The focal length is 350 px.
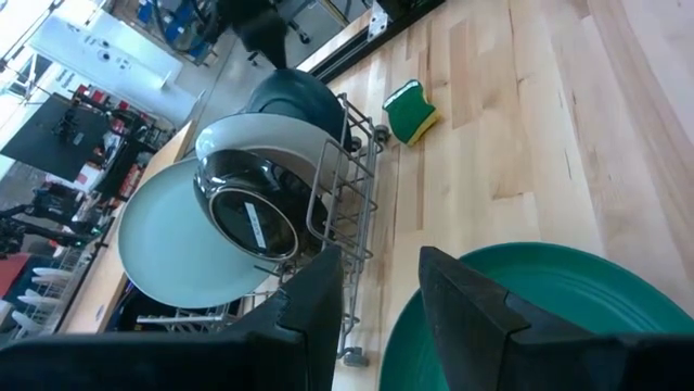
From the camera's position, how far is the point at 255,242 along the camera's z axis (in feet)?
1.650

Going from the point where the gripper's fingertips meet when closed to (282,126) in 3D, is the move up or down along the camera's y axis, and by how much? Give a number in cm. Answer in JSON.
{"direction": "up", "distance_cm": 10.9}

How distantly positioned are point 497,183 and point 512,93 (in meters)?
0.121

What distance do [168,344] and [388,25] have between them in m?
0.738

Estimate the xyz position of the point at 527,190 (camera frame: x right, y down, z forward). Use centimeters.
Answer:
(18.1, -0.9, 35.7)

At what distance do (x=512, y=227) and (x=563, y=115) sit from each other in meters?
0.131

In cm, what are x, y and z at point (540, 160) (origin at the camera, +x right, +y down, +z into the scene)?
(19.7, -4.1, 36.1)

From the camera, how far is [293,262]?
0.526 metres

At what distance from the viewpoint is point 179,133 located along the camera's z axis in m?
2.250

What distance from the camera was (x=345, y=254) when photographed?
48.8 cm

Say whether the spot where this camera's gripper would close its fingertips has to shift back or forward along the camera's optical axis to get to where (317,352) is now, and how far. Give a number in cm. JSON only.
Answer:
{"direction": "back", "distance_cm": 4.3}

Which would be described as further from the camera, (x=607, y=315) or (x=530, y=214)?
(x=530, y=214)

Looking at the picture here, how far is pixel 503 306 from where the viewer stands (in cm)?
6.8

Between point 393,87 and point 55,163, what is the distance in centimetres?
286.8

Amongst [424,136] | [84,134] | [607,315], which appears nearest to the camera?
[607,315]

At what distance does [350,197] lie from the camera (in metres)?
0.544

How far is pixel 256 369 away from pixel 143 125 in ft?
10.586

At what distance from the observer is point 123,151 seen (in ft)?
8.863

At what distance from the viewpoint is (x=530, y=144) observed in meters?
0.376

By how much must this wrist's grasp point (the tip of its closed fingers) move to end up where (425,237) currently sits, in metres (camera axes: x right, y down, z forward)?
(0.081, 0.026, 0.313)

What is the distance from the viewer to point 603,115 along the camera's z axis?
335 mm

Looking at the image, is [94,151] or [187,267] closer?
[187,267]

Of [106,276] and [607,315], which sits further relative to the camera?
[106,276]

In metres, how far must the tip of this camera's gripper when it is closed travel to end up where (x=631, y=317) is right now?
0.242

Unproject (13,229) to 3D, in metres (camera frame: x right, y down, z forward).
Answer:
(-2.439, 0.218, 2.521)

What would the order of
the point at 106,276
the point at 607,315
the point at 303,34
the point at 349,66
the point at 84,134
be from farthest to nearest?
1. the point at 303,34
2. the point at 84,134
3. the point at 106,276
4. the point at 349,66
5. the point at 607,315

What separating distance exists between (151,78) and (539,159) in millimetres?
5983
